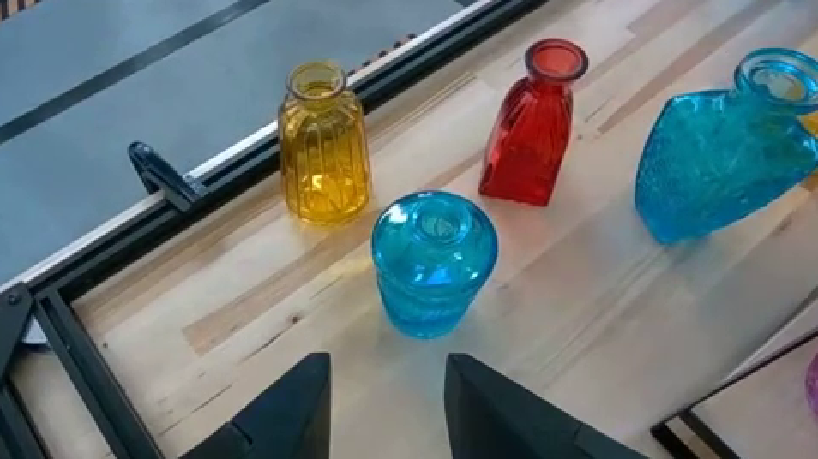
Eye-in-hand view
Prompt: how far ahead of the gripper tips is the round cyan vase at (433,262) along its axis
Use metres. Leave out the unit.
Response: 0.182

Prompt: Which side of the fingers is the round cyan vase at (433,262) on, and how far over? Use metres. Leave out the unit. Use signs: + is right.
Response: +0.036

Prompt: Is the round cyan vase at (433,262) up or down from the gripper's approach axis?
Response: down

